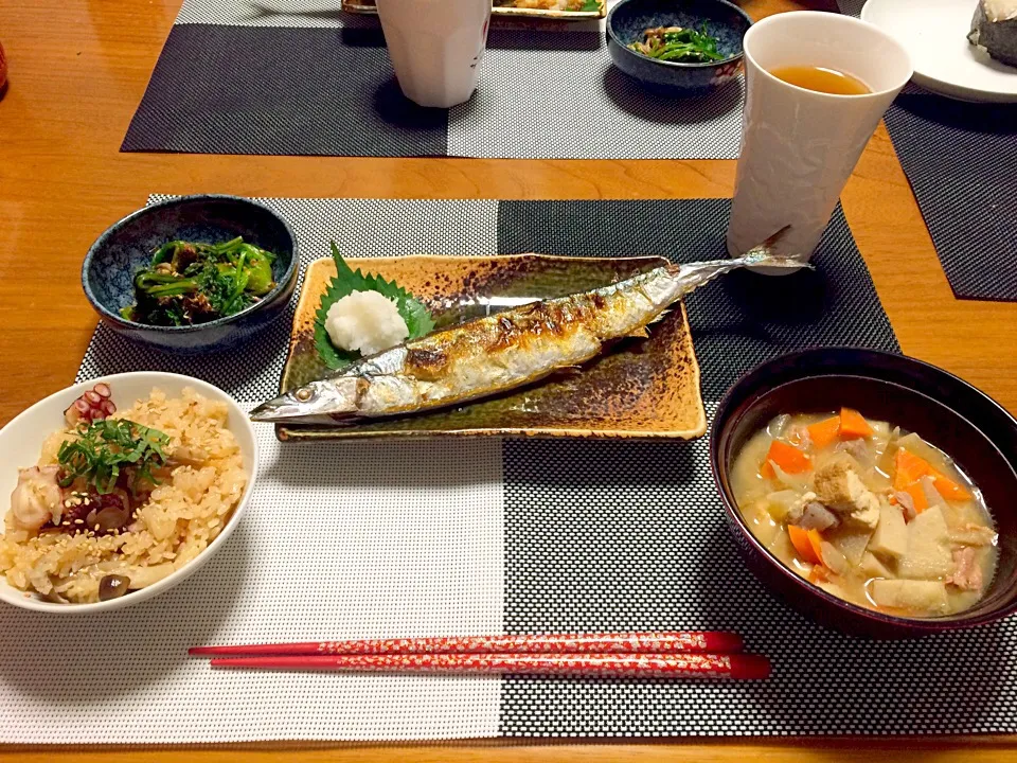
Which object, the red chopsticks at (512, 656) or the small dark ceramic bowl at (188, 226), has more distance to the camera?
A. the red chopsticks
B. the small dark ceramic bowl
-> B
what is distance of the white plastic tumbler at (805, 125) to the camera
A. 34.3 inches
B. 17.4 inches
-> B
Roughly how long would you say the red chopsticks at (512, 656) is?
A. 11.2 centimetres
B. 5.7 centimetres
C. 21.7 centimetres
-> C
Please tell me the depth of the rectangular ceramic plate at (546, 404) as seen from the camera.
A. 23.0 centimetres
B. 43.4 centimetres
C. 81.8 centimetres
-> B
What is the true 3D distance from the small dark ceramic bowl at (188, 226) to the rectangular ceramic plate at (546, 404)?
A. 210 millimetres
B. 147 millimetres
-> A
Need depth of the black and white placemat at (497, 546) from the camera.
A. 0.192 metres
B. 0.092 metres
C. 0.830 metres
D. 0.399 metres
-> D
